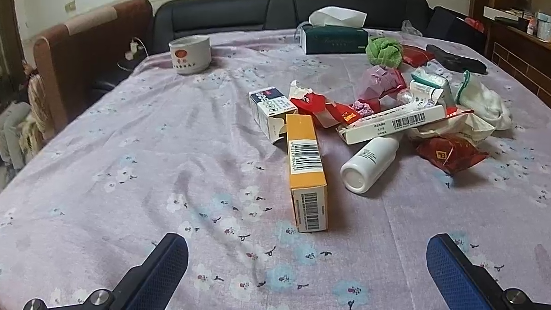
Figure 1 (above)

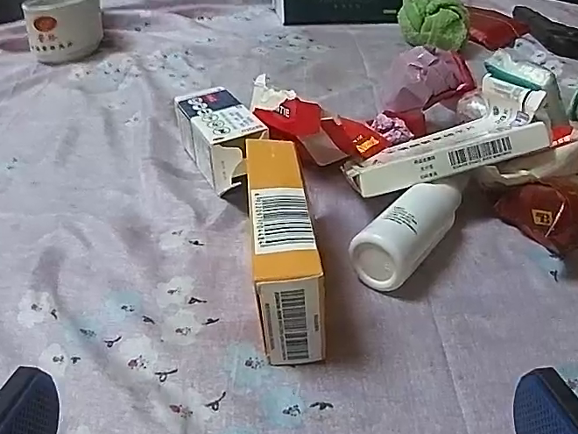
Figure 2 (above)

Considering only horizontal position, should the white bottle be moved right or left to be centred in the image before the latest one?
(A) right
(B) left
(B) left

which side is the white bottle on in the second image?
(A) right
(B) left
(A) right

